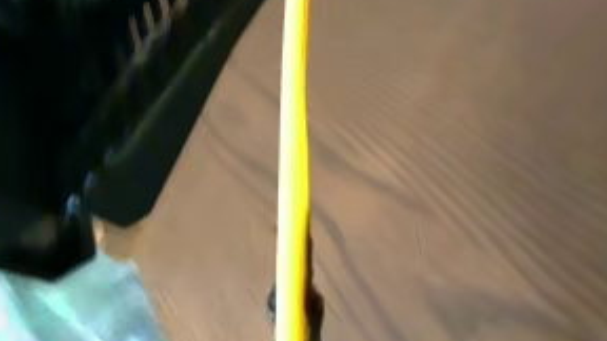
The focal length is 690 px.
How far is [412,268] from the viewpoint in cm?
41.5

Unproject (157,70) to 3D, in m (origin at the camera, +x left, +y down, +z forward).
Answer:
(0.028, -0.019, 0.131)

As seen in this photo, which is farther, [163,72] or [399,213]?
[399,213]

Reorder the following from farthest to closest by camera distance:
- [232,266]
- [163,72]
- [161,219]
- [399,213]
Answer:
[161,219] > [232,266] > [399,213] > [163,72]

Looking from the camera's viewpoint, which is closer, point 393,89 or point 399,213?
point 399,213

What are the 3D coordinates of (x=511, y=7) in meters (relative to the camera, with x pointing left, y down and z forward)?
(-0.125, -0.098, 0.430)

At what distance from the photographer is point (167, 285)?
2.307 feet

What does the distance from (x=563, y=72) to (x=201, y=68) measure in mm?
293

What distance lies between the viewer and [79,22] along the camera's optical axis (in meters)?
0.151

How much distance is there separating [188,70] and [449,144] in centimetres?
31.9

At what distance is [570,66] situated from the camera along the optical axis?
1.230ft

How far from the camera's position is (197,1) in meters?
0.133

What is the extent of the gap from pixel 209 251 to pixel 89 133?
525 mm

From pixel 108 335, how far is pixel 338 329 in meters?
0.523

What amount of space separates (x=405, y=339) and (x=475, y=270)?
6.1cm

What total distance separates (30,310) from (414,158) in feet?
1.915

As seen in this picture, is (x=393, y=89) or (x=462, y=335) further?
(x=393, y=89)

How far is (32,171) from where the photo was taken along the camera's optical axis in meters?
0.132

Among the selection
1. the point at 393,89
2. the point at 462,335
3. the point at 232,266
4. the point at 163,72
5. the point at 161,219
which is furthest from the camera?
the point at 161,219

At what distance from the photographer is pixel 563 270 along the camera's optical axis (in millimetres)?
330

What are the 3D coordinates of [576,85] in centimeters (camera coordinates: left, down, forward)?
(-14.1, -4.3, 36.6)

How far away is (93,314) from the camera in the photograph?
2.816 ft

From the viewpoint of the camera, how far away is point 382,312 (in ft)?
1.381
